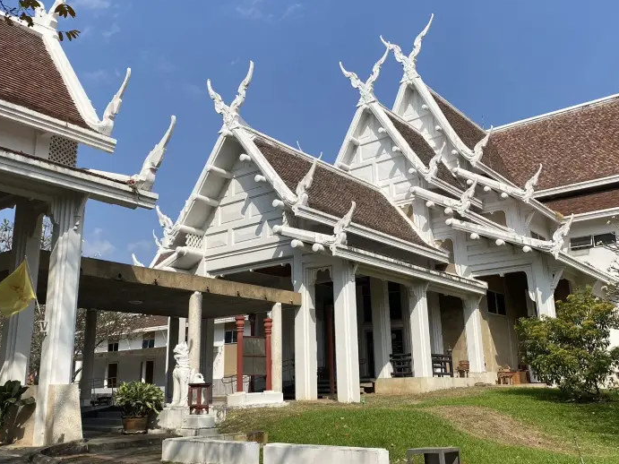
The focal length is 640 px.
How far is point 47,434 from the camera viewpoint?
33.2 feet

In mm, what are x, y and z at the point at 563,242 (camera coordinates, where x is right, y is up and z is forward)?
(7743, -312, 19689)

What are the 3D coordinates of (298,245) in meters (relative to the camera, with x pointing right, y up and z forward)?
(-0.26, -0.34, 15.67)

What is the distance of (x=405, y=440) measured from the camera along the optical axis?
9.69 metres

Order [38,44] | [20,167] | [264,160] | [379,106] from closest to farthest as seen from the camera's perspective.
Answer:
[20,167]
[38,44]
[264,160]
[379,106]

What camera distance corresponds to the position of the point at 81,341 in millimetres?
30806

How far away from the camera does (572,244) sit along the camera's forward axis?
22060mm

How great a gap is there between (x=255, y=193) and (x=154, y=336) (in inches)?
825

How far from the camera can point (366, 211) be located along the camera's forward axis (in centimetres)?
1863

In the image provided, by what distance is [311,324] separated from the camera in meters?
16.5

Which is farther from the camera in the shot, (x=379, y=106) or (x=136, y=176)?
(x=379, y=106)

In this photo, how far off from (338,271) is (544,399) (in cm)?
551

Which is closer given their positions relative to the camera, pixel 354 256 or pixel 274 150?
pixel 354 256

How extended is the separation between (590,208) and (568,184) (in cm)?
228

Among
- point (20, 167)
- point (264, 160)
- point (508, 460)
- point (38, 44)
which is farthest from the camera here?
point (264, 160)

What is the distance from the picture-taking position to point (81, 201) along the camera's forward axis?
11199mm

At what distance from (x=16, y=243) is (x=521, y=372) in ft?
51.4

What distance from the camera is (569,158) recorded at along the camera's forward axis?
25.2m

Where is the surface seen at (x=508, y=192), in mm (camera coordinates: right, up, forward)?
(6139, 1232, 19941)

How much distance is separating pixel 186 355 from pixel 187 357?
15 cm

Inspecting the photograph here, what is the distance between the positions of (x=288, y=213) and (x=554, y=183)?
12.5 m

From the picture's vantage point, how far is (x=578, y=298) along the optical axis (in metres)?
14.6

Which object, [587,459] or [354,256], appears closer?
[587,459]
